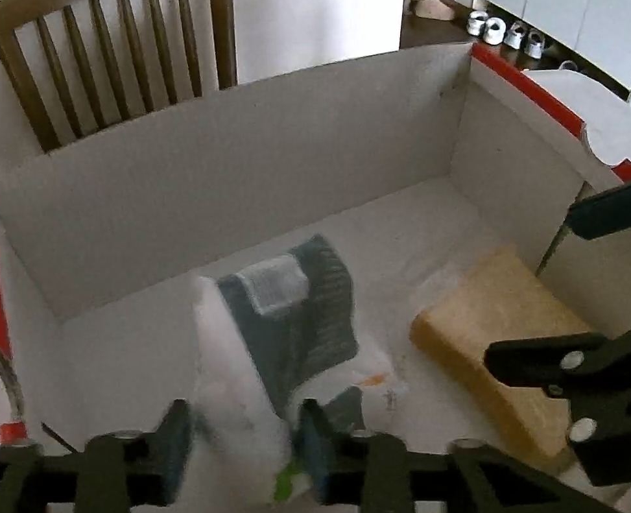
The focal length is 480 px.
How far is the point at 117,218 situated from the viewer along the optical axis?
0.22 metres

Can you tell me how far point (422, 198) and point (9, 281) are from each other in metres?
0.26

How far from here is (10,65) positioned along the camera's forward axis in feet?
2.33

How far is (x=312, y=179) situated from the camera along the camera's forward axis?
27.7 centimetres

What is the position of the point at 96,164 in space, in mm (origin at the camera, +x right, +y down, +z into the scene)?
(-95, -42, 197)

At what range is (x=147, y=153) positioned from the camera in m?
0.21

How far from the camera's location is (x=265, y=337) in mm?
142

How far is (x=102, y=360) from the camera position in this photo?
0.780 ft

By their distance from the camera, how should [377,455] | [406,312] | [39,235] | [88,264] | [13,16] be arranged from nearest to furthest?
[377,455] → [39,235] → [88,264] → [406,312] → [13,16]

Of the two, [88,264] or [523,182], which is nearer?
[88,264]

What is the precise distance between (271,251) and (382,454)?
0.21 metres

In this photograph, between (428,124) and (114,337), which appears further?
(428,124)

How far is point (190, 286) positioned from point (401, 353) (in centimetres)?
12.3

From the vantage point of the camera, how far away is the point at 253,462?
0.448 feet

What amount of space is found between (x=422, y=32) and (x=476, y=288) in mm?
2387

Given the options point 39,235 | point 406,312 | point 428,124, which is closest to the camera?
point 39,235

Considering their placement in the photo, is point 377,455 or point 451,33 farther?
point 451,33

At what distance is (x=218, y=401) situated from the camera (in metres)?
0.14

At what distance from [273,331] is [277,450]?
3.6 centimetres

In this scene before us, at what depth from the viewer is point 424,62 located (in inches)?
10.05

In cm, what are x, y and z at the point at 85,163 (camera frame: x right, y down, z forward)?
(-9.9, -4.3, 19.3)

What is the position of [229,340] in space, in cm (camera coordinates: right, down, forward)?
(-2.5, 2.4, 13.8)

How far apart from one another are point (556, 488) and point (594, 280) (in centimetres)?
20.6
